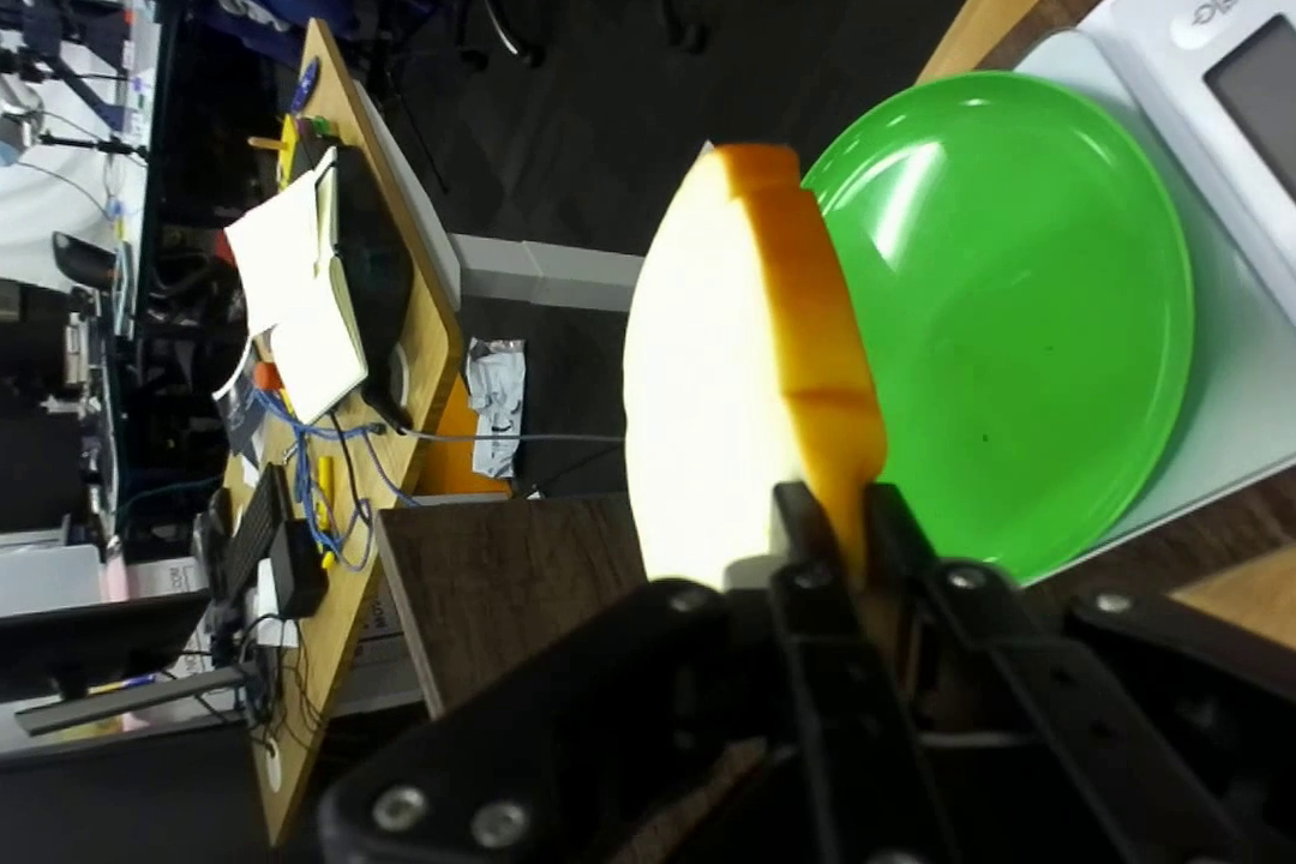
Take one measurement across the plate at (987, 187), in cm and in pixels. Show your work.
Actual size ≈ 15.6 cm
Edge pixels: (958, 76), (1083, 548)
Size in pixels = √((1083 - 958)² + (548 - 76)²) = 488 px
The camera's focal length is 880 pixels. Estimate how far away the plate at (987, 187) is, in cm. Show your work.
Depth = focal length × actual size / size in pixels = 880 × 15.6 / 488 = 28.1 cm
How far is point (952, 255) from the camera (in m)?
0.296
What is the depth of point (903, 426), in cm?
31.6
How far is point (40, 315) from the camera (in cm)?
536.7
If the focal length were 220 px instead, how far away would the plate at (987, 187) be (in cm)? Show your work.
Depth = focal length × actual size / size in pixels = 220 × 15.6 / 488 = 7.0 cm
